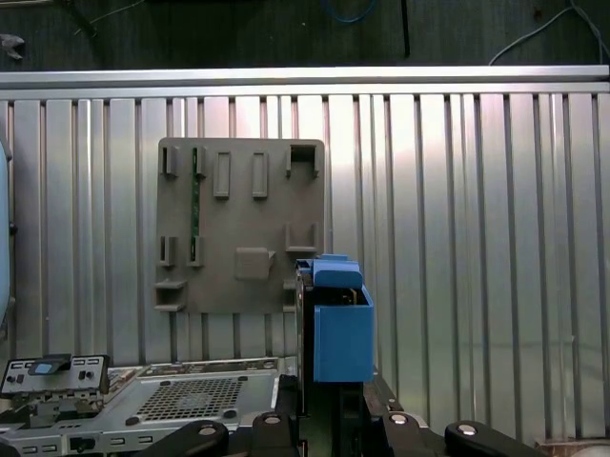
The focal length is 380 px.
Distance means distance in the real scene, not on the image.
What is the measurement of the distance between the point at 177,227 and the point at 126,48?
112.8cm

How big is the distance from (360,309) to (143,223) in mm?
418

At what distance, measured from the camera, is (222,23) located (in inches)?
50.83

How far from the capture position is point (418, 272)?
48.2cm

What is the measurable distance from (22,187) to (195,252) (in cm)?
24.0

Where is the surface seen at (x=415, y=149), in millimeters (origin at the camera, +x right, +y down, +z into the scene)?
(141, -107, 485)

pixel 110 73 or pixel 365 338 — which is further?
pixel 110 73

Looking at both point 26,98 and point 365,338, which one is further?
point 26,98

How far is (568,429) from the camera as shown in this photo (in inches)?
18.99

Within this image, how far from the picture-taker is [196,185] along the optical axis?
45.8 centimetres

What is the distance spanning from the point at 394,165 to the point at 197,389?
34.6 centimetres

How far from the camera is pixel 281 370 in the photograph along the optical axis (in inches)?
16.54

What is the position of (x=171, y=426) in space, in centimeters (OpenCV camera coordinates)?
(-10.9, 15.6, 30.2)

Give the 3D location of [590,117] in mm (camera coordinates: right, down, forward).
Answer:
(376, -153, 492)

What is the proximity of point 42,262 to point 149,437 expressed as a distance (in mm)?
294

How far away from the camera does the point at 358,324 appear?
0.117m

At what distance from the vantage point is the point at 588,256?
48.8 centimetres

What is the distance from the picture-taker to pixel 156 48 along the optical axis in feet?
4.205

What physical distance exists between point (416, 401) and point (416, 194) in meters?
0.264

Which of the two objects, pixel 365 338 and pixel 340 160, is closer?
pixel 365 338

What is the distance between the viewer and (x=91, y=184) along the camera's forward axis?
46.9cm
